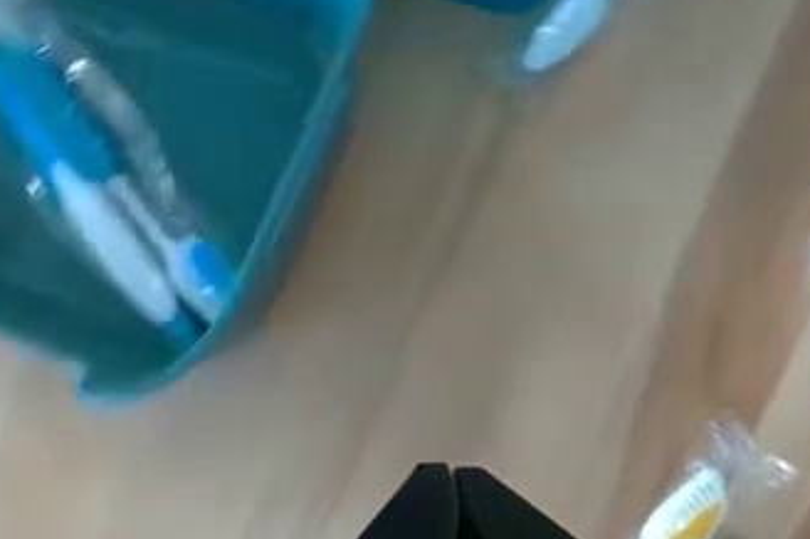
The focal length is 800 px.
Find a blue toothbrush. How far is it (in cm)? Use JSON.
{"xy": [67, 152], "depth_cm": 25.1}
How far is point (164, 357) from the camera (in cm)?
24.3
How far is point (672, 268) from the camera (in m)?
0.252
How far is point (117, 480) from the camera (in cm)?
26.4
